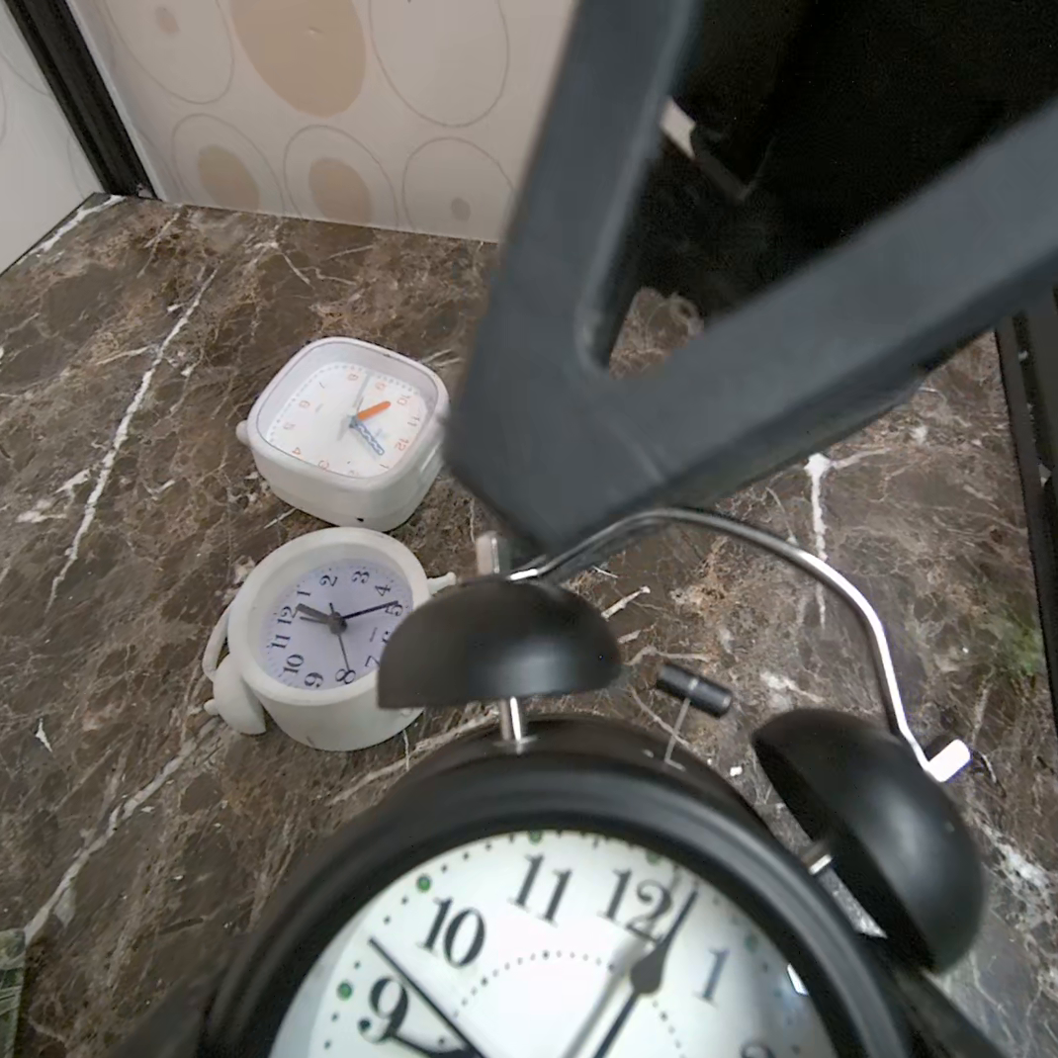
Width of the small white clock near [340, 430] please.
=> ~0.098 meters
Distance of the small white clock near [340, 430] from the lens?
=> ~0.348 meters
